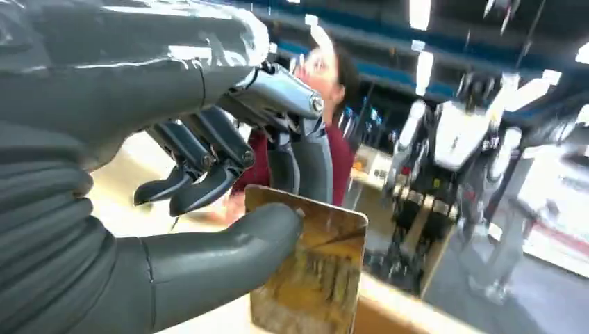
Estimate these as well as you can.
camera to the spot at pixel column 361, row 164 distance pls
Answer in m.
2.88 metres

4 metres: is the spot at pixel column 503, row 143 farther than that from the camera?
nope

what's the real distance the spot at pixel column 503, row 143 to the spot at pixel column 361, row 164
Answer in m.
1.33 metres

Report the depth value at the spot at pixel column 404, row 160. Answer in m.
1.93 metres

